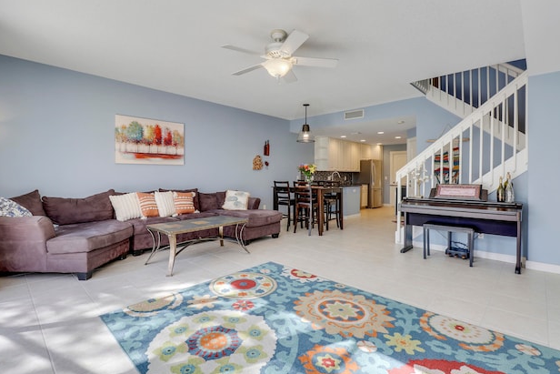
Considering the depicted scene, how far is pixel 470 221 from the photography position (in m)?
3.60

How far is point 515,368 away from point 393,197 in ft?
29.9

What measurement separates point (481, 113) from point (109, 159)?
547 cm

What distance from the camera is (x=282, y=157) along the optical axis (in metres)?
7.27

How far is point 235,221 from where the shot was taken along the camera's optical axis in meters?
3.78

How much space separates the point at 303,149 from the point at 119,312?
20.7 feet

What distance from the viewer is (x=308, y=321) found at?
2103 millimetres

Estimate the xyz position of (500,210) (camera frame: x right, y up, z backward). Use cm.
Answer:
(248, -27, -313)

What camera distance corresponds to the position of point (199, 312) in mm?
2239

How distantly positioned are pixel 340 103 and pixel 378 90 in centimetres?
101

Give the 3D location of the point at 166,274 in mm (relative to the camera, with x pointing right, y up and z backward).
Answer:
(-1237, -954, -3073)

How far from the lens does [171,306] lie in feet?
7.71

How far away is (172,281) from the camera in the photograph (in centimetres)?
290

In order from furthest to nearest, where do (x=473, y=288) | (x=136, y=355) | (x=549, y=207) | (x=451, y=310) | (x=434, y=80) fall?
(x=434, y=80) → (x=549, y=207) → (x=473, y=288) → (x=451, y=310) → (x=136, y=355)

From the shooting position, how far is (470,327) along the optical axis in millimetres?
2025

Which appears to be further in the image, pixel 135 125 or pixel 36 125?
pixel 135 125

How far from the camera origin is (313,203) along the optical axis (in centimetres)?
548

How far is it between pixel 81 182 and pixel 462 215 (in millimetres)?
5228

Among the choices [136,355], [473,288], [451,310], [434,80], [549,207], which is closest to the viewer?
[136,355]

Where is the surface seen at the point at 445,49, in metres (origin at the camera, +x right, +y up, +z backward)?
(1.94, 1.61, -3.26)

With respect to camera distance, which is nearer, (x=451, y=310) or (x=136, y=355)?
(x=136, y=355)

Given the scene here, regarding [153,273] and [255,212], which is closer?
[153,273]

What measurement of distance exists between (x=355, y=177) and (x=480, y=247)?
237 inches
